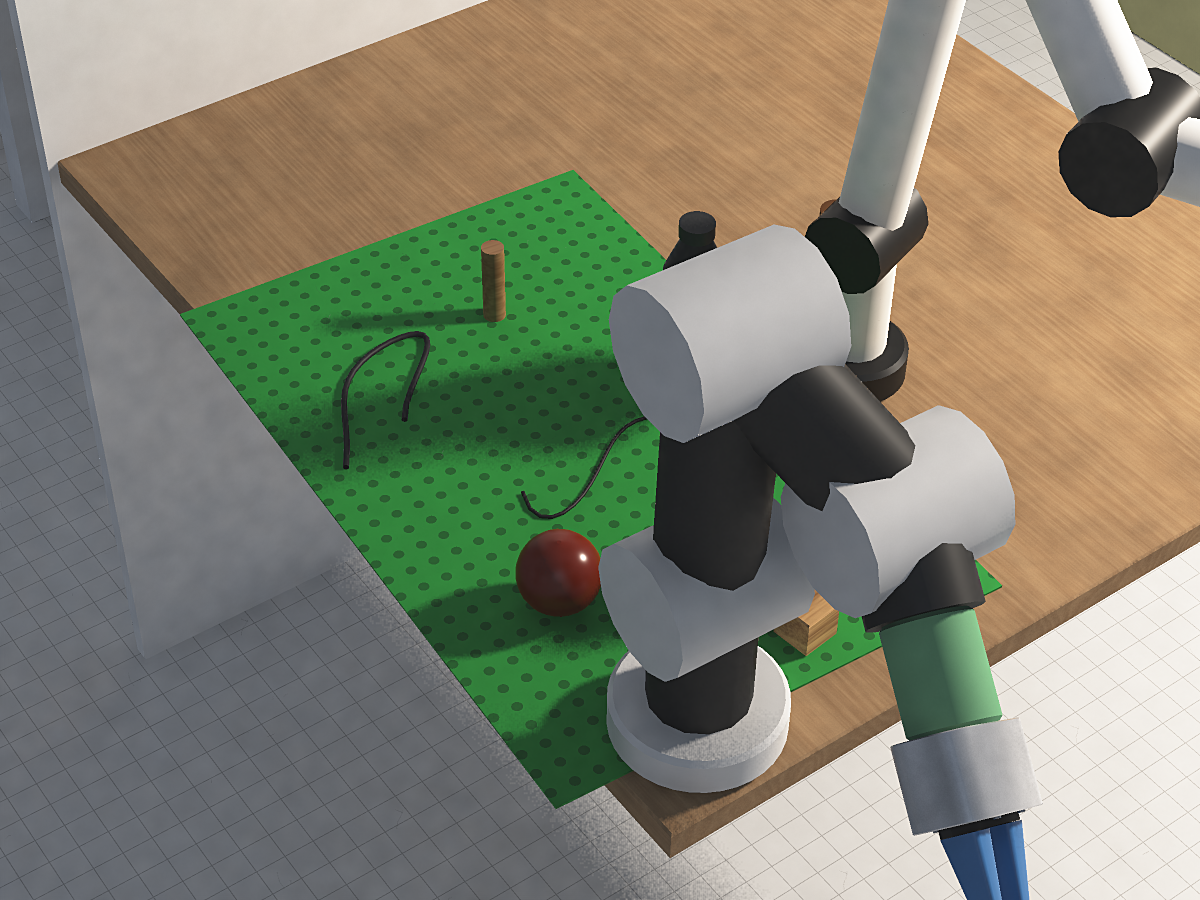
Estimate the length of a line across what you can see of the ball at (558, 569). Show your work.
Real span ≈ 6.5 cm
Endpoints: (558, 529), (558, 616)
Span in the image = 616 - 529 = 87 px
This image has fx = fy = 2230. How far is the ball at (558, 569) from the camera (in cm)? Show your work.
Depth = focal length · real span / span in the image = 2230 · 6.5 / 87 = 166.6 cm
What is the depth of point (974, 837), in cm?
135.2
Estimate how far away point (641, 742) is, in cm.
157.5
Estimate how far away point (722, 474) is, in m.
1.398
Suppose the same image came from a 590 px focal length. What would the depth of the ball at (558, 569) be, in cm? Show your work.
Depth = focal length · real span / span in the image = 590 · 6.5 / 87 = 44.1 cm
